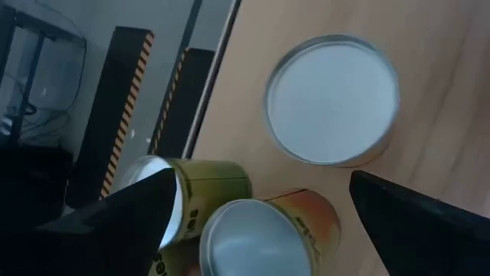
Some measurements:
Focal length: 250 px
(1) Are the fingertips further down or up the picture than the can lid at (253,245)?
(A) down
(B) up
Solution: (B)
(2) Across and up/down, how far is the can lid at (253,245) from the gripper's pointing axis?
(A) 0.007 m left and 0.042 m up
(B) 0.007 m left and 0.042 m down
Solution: (B)
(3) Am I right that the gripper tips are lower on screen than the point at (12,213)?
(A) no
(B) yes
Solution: (A)
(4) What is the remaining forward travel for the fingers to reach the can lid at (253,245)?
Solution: 0.007 m
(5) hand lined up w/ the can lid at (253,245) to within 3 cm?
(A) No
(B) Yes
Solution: (A)
